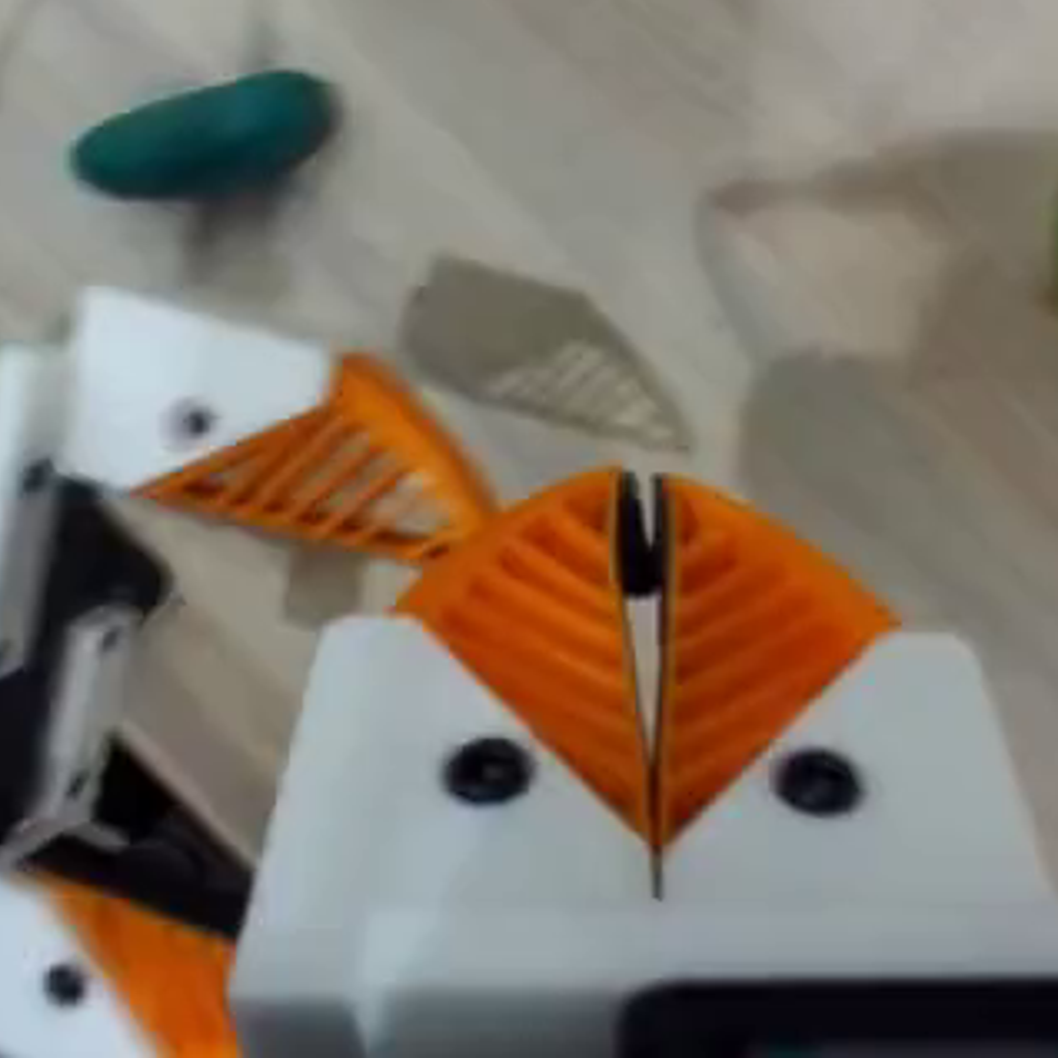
Teleop here, how wide is the dark green vegetable near <201, 134> so I can set the jaws, in inches? -> 1.3 in.
What's the distance to the dark green vegetable near <201, 134> from the camera position, in inches? -> 14.9 in.
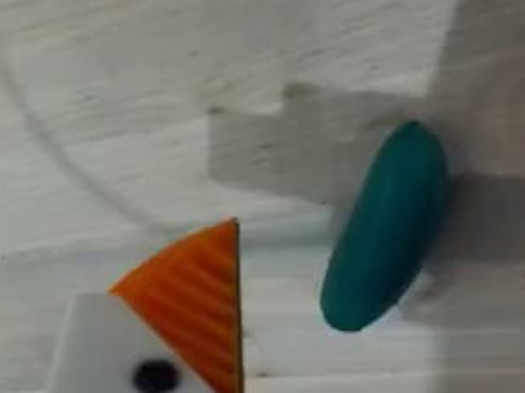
Teleop here, how wide is the vegetable near <383, 227> so I can set the jaws, in inches? -> 1.2 in.
What's the distance to the vegetable near <383, 227> from the camera position, in inches? -> 8.4 in.
